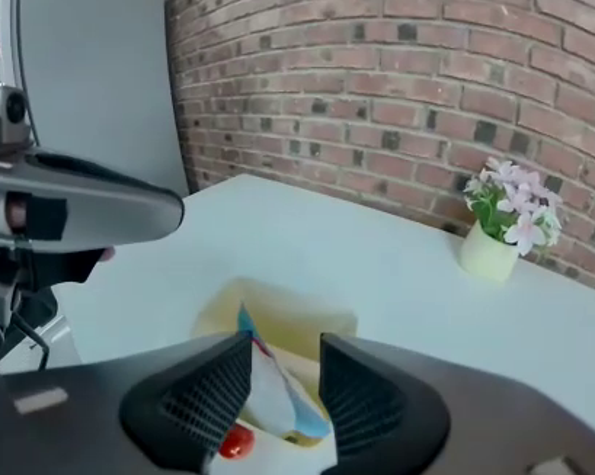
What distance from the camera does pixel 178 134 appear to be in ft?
2.725

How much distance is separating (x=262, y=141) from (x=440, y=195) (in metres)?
0.504

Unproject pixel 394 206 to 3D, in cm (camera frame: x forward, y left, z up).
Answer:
(51.4, -23.9, 7.4)

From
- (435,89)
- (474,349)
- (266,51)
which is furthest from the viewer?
(266,51)

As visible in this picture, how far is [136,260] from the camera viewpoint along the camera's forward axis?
35.1 cm

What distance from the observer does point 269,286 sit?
32.2 cm

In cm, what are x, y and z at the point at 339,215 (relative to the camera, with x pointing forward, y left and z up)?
(49.3, -9.6, 4.9)

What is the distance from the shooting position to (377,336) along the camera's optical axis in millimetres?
259

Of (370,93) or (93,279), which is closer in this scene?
(93,279)

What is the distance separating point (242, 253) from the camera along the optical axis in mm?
382

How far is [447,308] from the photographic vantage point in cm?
28.8

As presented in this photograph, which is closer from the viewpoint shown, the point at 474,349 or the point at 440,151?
the point at 474,349

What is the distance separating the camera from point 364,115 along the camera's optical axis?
44.3 centimetres

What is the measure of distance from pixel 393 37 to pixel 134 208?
526 mm

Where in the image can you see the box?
[280,314]

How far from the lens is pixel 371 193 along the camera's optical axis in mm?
530

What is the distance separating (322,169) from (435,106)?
1.011 feet

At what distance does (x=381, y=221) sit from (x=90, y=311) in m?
0.575
